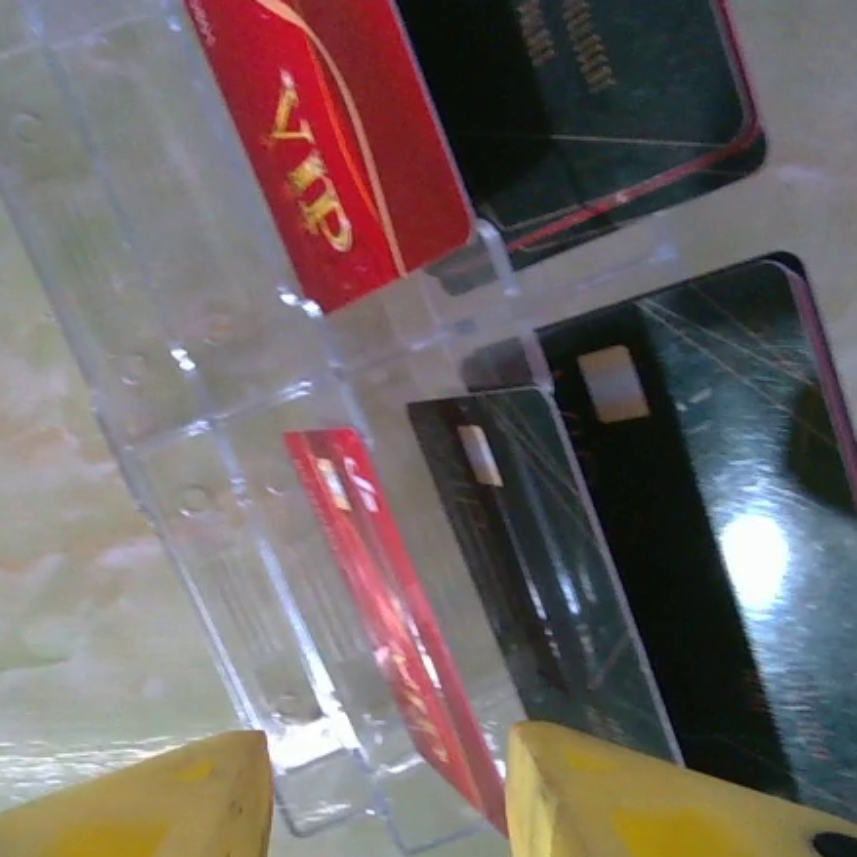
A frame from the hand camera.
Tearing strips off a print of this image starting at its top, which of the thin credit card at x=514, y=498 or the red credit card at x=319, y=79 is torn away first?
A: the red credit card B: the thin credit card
A: the red credit card
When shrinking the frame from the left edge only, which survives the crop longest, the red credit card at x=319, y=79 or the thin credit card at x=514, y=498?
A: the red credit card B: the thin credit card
B: the thin credit card
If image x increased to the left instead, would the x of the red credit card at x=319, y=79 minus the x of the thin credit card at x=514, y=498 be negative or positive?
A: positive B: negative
A: positive
